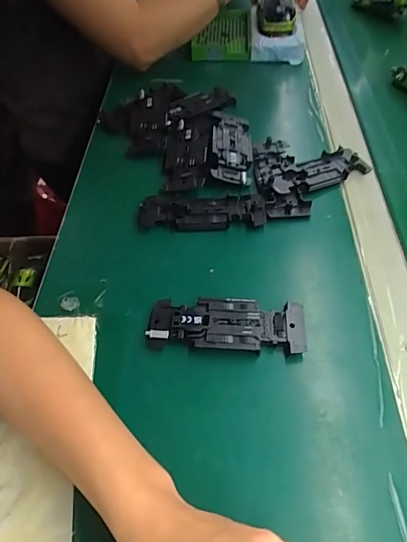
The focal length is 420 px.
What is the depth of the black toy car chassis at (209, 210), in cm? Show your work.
Edges: (137, 214), (265, 212)
Actual size ≈ 13.3 cm
Apparent size = √((265 − 137)² + (214 − 212)²) = 128 px
Distance = focal length × actual size / apparent size = 420 × 13.3 / 128 = 43.6 cm
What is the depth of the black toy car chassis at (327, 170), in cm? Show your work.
Edges: (273, 190), (361, 158)
Actual size ≈ 10.4 cm
Apparent size = √((361 − 273)² + (190 − 158)²) = 94 px
Distance = focal length × actual size / apparent size = 420 × 10.4 / 94 = 46.5 cm
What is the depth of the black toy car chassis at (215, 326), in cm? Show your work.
Edges: (148, 320), (305, 329)
Actual size ≈ 13.0 cm
Apparent size = √((305 − 148)² + (329 − 320)²) = 157 px
Distance = focal length × actual size / apparent size = 420 × 13.0 / 157 = 34.8 cm
